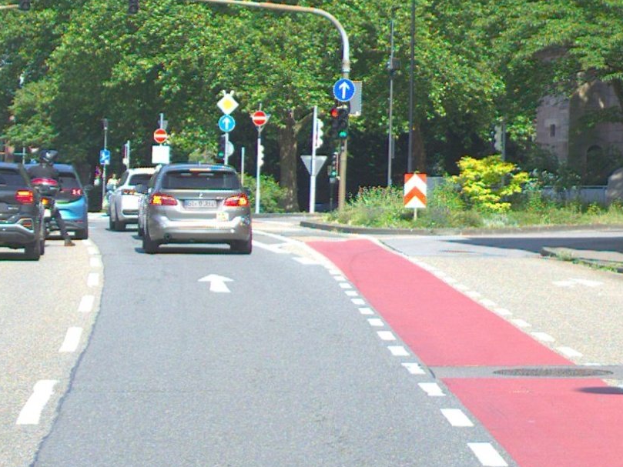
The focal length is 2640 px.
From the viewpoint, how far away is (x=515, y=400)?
654 inches

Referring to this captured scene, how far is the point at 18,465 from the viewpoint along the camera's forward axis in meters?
13.1

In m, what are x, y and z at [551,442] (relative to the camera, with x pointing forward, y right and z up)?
(14.23, 1.30, -1.12)

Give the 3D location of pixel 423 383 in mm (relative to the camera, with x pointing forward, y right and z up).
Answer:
(18113, 767, -1026)

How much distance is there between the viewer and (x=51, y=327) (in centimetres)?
2422

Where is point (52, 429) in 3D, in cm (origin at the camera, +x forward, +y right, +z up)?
(1472, -143, -108)

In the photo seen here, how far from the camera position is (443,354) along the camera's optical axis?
21.1 m

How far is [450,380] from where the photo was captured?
61.1 feet

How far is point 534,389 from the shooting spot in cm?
1756

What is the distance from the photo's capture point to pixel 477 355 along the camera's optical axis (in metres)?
21.1

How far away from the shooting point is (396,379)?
18.3 meters

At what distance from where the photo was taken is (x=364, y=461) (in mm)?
13051
